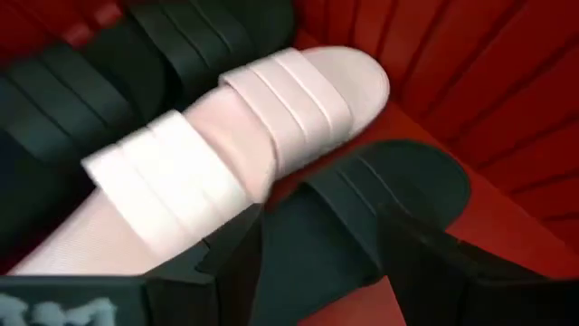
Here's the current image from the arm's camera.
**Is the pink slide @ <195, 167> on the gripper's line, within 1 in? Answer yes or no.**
no

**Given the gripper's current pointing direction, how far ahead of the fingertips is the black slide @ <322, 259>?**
6.3 cm

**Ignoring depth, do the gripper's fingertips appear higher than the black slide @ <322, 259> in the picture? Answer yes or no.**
yes

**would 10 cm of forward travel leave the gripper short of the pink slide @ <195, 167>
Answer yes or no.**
no

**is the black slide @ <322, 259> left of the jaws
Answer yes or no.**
no

